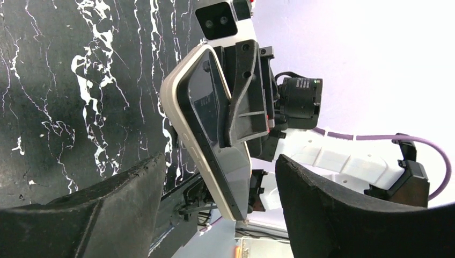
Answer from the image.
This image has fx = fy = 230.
Q: lateral offset of the phone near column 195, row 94 from the end effector's fingertips. I need it in cm.
-> Left: 1.5 cm.
Along the tool's pointing axis, how far past the tip is the phone in cm?
-> 2.7 cm.
